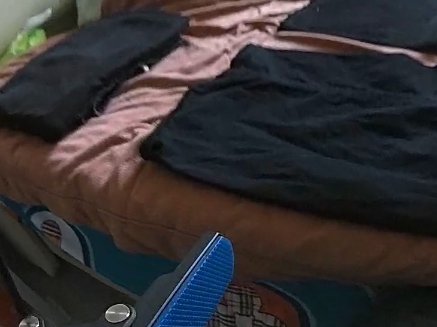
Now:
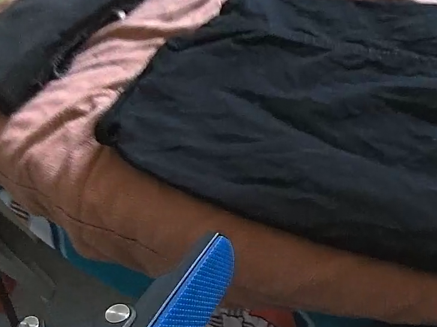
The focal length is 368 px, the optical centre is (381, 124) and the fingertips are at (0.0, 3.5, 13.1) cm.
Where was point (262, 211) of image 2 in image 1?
[272, 195]
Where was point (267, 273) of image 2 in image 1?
[275, 240]
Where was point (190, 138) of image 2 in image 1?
[216, 152]
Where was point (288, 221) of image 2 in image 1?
[291, 200]
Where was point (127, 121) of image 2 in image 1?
[167, 141]
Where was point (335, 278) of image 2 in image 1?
[325, 237]
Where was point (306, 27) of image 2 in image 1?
[299, 76]
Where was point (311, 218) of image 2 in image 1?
[306, 198]
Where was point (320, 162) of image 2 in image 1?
[312, 163]
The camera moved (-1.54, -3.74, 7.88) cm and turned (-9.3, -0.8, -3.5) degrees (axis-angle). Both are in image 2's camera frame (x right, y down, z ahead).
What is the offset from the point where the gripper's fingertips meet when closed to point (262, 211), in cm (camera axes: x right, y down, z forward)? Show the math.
Same point in image 1: (272, 195)
Lens distortion: small
Corrected for the turn = (272, 195) rotated by (9.3, 0.8, 3.5) degrees = (277, 128)
Disparity in y = 128 - 211 = -83 px
Pixels from centre = 128 - 124 = 4 px
Depth = (focal length · move down - pixels from centre · move ahead) / disparity = (368 · (-3.74) - 4 · 7.88) / (-83) = (-1376.32 - 31.52) / (-83) = -1407.84 / (-83) = 17.0 cm
Right of the camera ≈ -5.8 cm
Down from the camera ≈ 4.3 cm
From the fingertips = (right, down, depth) - fingertips = (-5.8, 4.3, 17.0) - (0.0, 3.5, 13.1) = (-5.8, 0.8, 3.9) cm
Would closing now pinch that exact spot? no
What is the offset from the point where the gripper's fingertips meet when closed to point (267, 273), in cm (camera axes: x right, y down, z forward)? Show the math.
Same point in image 1: (275, 240)
Lens distortion: noticeable, but triangulation still works here
Corrected for the turn = (275, 240) rotated by (9.3, 0.8, 3.5) degrees = (279, 171)
Disparity in y = 171 - 273 = -102 px
Pixels from centre = 171 - 124 = 47 px
Depth = (focal length · move down - pixels from centre · move ahead) / disparity = (368 · (-3.74) - 47 · 7.88) / (-102) = (-1376.32 - 370.36) / (-102) = -1746.68 / (-102) = 17.1 cm
Right of the camera ≈ -5.9 cm
Down from the camera ≈ 7.7 cm
From the fingertips = (right, down, depth) - fingertips = (-5.9, 7.7, 17.1) - (0.0, 3.5, 13.1) = (-5.9, 4.2, 4.0) cm
Would closing now pinch that exact spot? no
